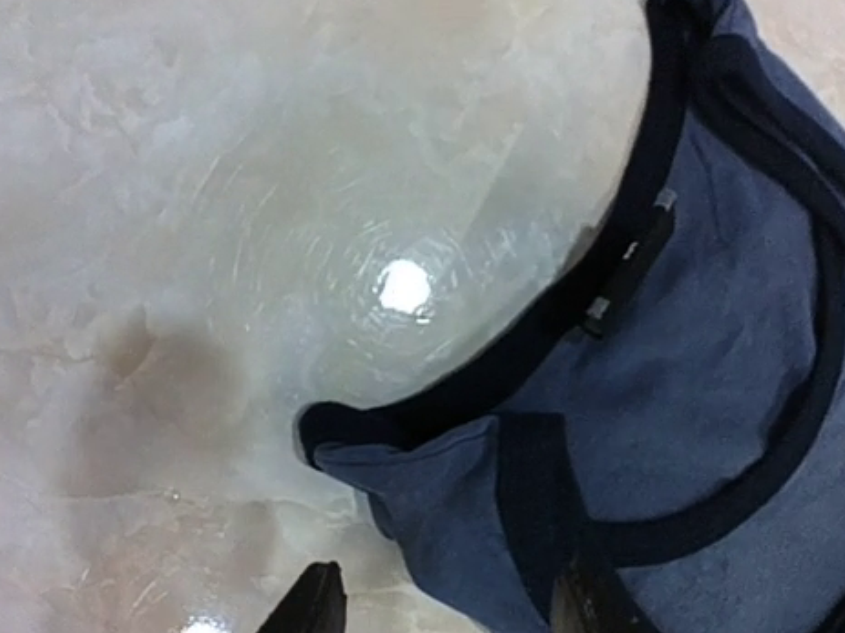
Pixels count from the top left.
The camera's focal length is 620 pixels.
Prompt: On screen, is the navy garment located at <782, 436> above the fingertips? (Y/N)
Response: Y

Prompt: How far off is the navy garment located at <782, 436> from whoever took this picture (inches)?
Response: 8.0 inches

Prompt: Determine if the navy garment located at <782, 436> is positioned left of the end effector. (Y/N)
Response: N

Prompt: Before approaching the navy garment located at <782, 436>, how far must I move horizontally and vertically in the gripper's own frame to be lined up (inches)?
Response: right by 4.8 inches / down by 2.1 inches

